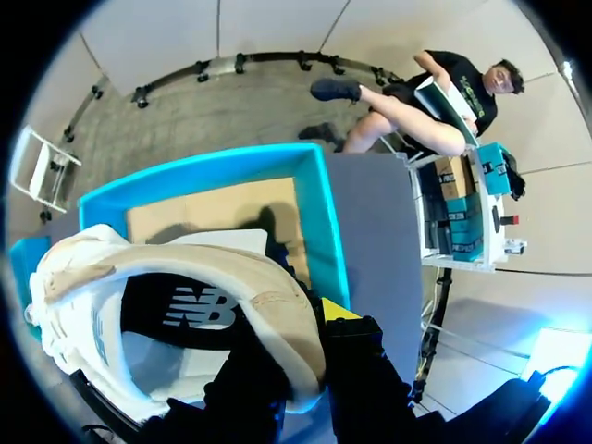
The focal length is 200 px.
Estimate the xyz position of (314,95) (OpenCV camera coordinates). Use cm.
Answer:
(2.1, -53.5, 66.0)

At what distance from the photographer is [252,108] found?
3.566 feet

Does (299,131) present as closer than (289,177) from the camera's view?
No

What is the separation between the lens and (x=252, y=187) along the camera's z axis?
33.9 centimetres

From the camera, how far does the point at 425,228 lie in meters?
1.304

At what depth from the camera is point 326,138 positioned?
1.232 metres

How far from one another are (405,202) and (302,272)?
1.036 feet

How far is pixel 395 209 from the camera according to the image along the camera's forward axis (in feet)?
1.461

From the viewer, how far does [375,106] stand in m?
0.677

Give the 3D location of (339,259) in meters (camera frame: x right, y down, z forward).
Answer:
(0.038, 0.040, 0.240)

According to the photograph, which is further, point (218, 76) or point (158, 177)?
point (218, 76)

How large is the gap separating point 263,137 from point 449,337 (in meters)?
2.333

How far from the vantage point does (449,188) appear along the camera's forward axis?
101.2cm

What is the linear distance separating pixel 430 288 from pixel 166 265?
1.974 m

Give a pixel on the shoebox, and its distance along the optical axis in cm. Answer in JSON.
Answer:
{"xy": [319, 213], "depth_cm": 26.4}

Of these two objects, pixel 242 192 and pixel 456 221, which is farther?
pixel 456 221

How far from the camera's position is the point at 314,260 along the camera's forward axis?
0.322m

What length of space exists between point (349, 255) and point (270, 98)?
4.111ft
